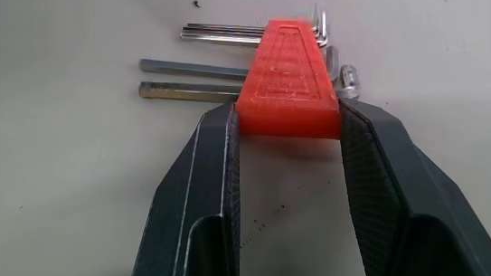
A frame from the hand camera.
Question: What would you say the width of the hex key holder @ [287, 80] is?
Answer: 2.3 cm

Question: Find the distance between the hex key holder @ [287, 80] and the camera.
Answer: 9.9 cm

